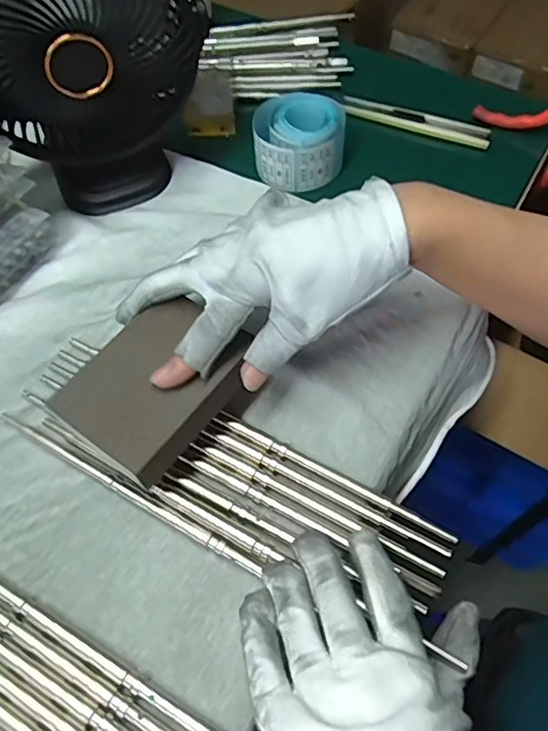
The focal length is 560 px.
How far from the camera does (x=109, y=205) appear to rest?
43.0 cm

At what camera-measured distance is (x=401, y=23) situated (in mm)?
1187

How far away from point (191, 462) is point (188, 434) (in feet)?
0.118

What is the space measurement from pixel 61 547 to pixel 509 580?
880 millimetres

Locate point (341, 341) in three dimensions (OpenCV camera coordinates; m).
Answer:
(0.043, -0.015, 0.363)

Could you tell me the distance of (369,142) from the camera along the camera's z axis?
19.20 inches

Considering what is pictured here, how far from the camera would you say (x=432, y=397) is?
36.1 centimetres

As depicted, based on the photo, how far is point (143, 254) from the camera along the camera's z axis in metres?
0.406

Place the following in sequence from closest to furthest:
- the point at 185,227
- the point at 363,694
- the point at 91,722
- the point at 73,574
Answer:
1. the point at 363,694
2. the point at 91,722
3. the point at 73,574
4. the point at 185,227

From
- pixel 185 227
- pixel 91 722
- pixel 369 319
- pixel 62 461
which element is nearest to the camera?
pixel 91 722

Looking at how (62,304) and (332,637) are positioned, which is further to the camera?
(62,304)

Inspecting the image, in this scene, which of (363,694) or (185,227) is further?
(185,227)

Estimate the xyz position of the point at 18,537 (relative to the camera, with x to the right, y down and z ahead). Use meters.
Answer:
(-0.141, 0.095, 0.312)

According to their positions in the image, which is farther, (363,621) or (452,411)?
(452,411)

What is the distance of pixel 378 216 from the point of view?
27.0 cm

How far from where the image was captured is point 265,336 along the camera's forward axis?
0.976ft

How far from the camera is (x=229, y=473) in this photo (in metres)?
0.318

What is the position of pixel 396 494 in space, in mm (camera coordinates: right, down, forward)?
(81, 85, 375)

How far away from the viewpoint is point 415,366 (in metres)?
0.349

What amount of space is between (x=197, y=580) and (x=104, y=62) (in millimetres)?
304

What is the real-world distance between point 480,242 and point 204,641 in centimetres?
23.9

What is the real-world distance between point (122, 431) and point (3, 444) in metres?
0.107

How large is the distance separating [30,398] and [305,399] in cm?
17.1
